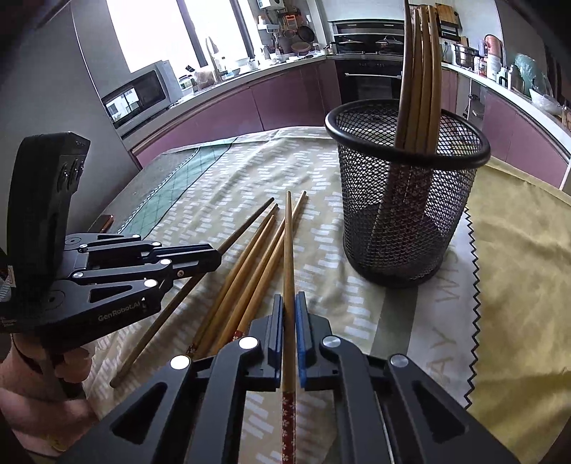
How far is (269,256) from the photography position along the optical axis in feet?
0.573

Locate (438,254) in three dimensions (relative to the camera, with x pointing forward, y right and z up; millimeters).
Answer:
(114, 95, -4)

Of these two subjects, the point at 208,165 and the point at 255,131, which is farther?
the point at 255,131

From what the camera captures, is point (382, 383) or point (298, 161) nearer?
point (382, 383)

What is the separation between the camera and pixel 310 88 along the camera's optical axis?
5.077 feet

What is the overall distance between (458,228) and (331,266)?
121mm

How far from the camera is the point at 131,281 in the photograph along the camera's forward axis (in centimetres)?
10.0

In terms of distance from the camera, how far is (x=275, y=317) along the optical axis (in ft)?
0.323

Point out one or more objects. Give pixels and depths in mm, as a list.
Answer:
- light chopstick (288, 250): 155 mm

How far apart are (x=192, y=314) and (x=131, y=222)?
233 mm

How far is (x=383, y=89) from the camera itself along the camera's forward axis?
162.4cm

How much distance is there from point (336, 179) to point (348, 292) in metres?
0.130

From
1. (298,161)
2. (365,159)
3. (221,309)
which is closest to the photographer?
(365,159)

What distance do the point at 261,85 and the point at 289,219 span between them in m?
1.245

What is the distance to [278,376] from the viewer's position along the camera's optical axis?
6.9cm

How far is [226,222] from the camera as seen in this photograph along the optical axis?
0.716 feet

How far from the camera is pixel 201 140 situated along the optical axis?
0.791m

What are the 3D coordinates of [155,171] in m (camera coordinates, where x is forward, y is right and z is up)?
(0.393, -0.285, 0.165)
